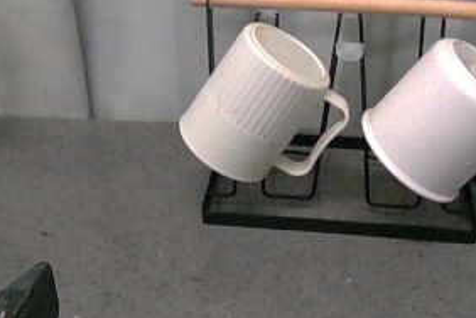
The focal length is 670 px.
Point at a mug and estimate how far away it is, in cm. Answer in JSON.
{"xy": [238, 126], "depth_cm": 48.7}
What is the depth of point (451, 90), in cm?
45.1
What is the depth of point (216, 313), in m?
0.471
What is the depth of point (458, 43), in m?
0.486
